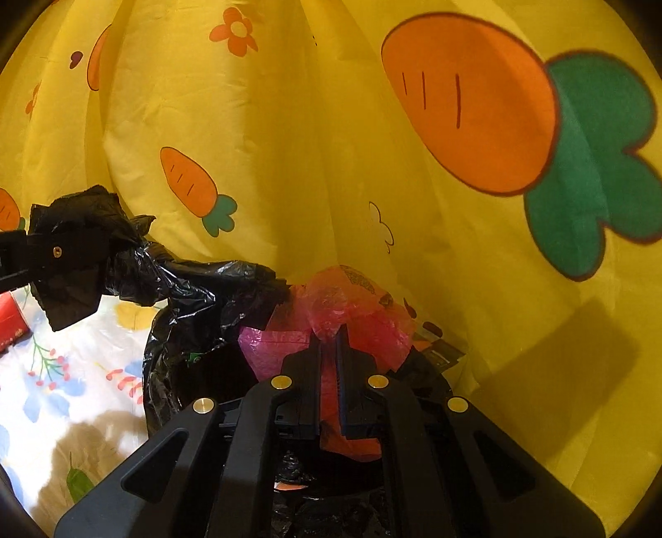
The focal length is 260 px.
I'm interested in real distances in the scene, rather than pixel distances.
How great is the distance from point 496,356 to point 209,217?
1.169 ft

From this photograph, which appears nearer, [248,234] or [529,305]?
[529,305]

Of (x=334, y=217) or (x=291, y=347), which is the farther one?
(x=334, y=217)

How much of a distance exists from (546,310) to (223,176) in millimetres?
337

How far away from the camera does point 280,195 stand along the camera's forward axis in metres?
0.324

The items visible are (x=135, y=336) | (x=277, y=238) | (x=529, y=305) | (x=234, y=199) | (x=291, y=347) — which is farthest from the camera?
(x=277, y=238)

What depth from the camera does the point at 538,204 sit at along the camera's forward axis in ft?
0.195

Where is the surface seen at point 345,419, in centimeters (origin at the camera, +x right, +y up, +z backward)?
(0.5, -4.4, -6.7)

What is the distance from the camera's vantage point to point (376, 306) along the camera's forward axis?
12.8 cm

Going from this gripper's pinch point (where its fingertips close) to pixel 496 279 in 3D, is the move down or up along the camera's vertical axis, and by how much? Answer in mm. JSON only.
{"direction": "up", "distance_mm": 33}

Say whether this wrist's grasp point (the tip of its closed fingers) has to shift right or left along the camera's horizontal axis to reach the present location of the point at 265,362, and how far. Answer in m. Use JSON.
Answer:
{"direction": "left", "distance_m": 0.036}

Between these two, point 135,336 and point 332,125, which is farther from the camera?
point 332,125

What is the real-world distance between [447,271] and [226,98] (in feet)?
1.039

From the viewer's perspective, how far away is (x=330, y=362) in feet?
0.362

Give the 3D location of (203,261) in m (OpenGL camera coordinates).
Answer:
(-0.194, 0.016, -0.365)

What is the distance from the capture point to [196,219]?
332mm

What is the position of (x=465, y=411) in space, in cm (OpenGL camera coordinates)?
(4.2, -4.3, -6.1)

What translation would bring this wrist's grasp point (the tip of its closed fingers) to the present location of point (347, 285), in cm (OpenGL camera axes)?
(0.8, 2.9, -0.1)

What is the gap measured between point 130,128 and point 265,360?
43.2cm

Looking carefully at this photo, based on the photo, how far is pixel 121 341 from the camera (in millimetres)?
218

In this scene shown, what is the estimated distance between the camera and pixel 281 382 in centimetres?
7.8

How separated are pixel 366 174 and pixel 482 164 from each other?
20.6 centimetres

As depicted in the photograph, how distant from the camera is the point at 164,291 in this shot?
0.466 feet

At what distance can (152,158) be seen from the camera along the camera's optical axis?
30.2 centimetres

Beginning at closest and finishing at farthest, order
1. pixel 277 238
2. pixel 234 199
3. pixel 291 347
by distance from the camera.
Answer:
pixel 291 347, pixel 234 199, pixel 277 238

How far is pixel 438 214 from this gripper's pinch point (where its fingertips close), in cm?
14.5
